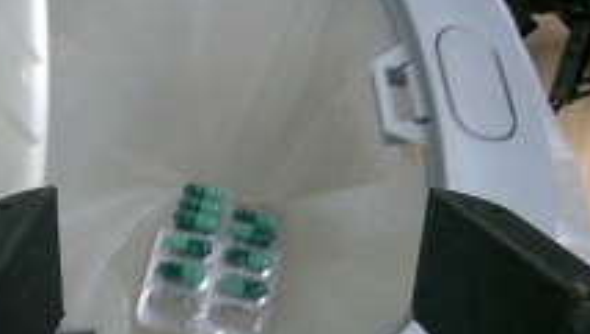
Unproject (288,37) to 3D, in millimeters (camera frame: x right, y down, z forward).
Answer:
(-4, -55, 261)

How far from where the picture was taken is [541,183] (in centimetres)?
19.0

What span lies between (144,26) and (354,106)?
95 mm

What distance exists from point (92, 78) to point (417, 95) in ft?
0.459

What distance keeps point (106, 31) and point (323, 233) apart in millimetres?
130

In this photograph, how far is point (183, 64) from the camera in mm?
266

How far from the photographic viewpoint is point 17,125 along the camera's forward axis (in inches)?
7.47

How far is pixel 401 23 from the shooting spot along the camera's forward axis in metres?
0.212

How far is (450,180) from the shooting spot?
18.0 centimetres

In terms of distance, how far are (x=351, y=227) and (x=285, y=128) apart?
5.8cm

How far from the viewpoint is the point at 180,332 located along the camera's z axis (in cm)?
25.8

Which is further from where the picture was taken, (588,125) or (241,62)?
(588,125)

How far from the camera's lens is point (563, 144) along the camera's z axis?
0.231 meters

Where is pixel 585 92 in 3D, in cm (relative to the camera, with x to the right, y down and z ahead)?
(17.7, -4.6, 41.0)

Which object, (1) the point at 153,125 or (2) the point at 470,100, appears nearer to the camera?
(2) the point at 470,100

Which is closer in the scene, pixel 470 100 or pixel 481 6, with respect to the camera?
pixel 470 100

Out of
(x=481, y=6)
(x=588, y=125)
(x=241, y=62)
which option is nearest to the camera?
(x=481, y=6)

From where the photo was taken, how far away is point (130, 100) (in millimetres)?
269

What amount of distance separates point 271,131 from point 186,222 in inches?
2.31

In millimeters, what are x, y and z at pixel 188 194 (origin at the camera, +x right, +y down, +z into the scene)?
(-53, 14, 291)

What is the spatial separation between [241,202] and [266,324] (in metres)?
0.064

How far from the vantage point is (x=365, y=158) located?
0.257m

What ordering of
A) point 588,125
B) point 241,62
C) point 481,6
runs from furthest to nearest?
point 588,125
point 241,62
point 481,6
